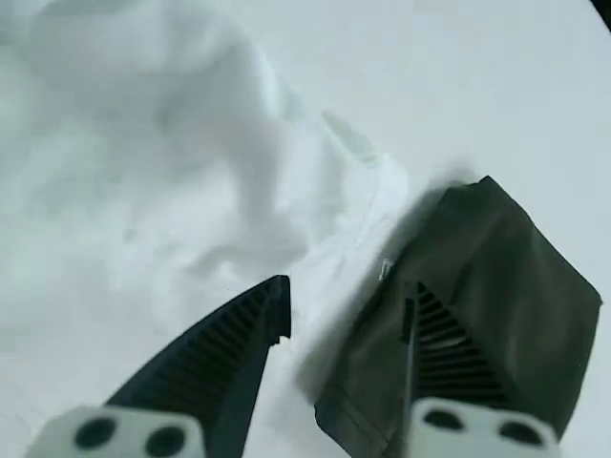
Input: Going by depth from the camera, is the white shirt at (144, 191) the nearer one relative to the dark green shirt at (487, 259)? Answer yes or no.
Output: yes
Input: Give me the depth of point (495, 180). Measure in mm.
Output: approximately 278 millimeters
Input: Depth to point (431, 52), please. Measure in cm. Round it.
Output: approximately 26 centimeters
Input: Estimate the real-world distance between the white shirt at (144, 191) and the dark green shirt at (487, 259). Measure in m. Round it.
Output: approximately 0.19 meters
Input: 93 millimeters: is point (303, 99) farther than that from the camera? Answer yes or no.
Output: yes
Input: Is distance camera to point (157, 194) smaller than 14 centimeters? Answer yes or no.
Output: no
